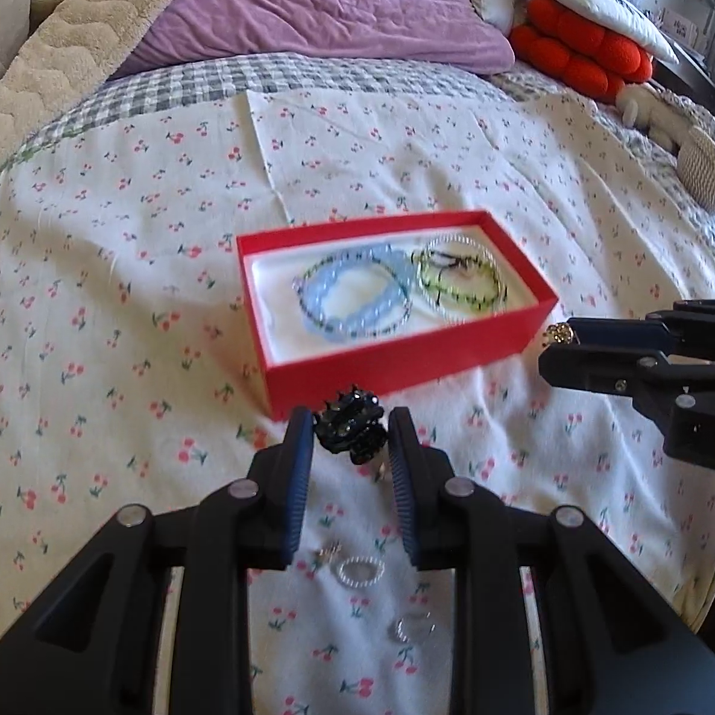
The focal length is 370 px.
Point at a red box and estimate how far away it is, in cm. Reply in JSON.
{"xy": [401, 363], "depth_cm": 18.8}
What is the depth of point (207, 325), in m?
0.219
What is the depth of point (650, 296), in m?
0.286
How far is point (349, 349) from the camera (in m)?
0.164
